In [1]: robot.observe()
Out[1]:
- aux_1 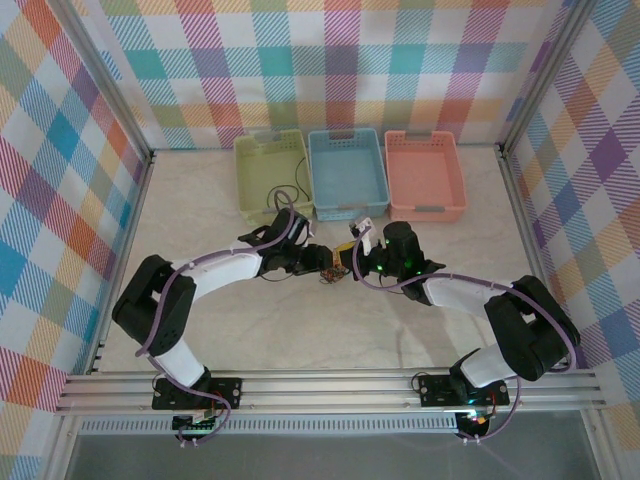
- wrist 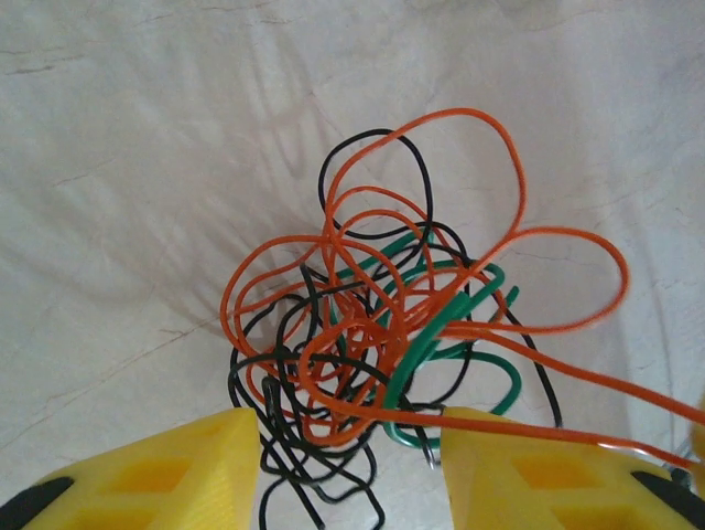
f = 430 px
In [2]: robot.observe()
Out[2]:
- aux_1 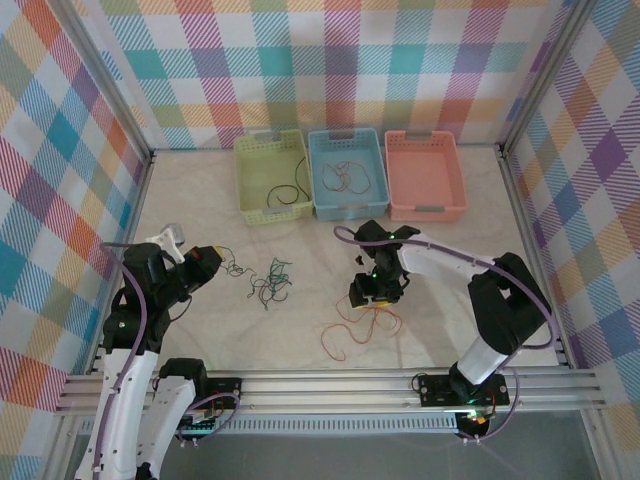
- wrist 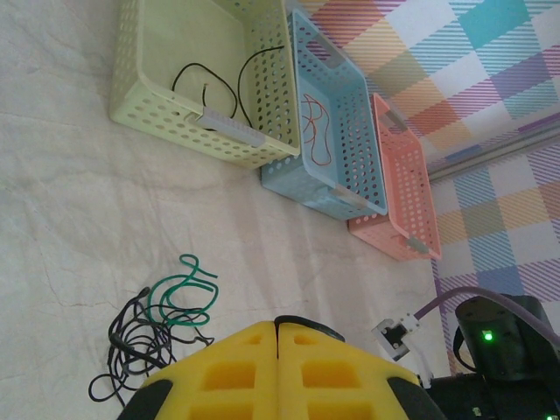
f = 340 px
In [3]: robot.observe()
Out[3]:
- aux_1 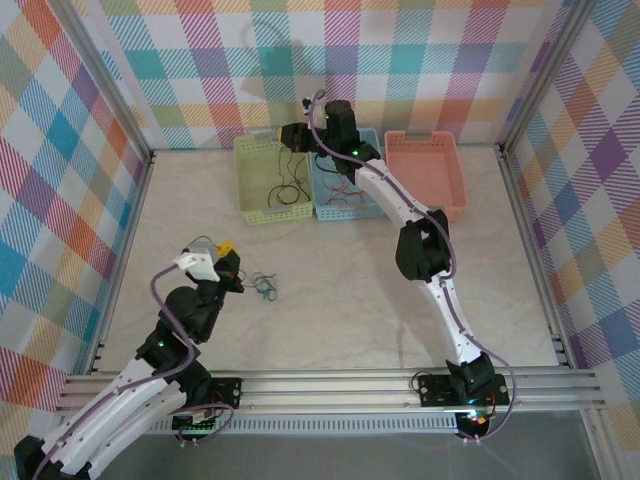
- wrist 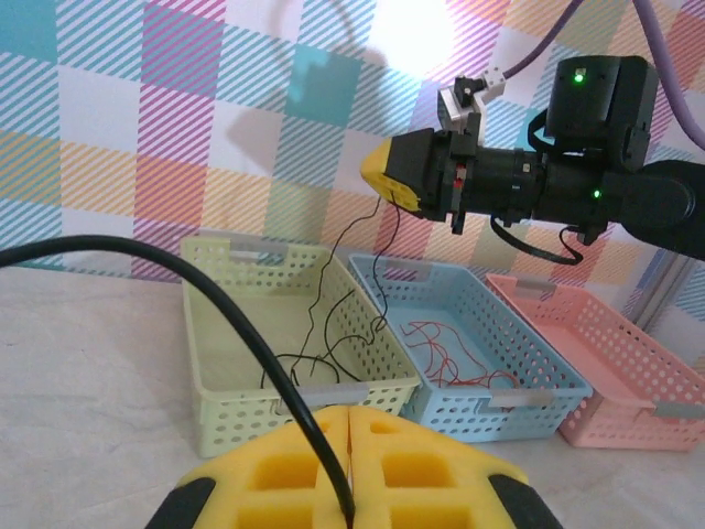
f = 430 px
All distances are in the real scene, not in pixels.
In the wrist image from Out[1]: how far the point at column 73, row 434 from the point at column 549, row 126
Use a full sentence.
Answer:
As the crow flies, the point at column 73, row 434 to the point at column 549, row 126 is 25.5 centimeters.
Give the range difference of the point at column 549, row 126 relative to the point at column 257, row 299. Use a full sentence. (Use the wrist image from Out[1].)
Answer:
Depth-wise, the point at column 549, row 126 exceeds the point at column 257, row 299 by 9.0 centimeters.
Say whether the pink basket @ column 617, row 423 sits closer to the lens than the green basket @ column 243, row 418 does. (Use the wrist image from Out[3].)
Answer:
no
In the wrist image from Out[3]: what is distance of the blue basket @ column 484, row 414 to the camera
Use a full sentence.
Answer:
The estimated depth of the blue basket @ column 484, row 414 from the camera is 43.5 centimeters.
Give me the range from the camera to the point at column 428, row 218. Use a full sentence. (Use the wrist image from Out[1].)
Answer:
Judging by eye, the point at column 428, row 218 is 18.4 centimeters from the camera.
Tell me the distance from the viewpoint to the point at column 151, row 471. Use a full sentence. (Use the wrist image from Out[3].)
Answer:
The range from the camera to the point at column 151, row 471 is 34.8 centimeters.
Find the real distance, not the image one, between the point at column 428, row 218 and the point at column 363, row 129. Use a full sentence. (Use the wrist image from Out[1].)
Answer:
Going straight from the point at column 428, row 218 to the point at column 363, row 129 covers 4.6 centimeters.
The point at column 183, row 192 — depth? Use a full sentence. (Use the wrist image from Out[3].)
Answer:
The camera's distance to the point at column 183, row 192 comes out to 58.5 centimeters.
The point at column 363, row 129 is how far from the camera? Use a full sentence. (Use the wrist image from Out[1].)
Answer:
The distance from the camera to the point at column 363, row 129 is 16.6 centimeters.
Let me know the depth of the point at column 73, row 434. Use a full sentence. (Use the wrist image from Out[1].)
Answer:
Judging by eye, the point at column 73, row 434 is 11.9 centimeters from the camera.
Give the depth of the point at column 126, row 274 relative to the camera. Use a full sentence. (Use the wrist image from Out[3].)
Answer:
The distance between the lens and the point at column 126, row 274 is 61.6 centimeters.
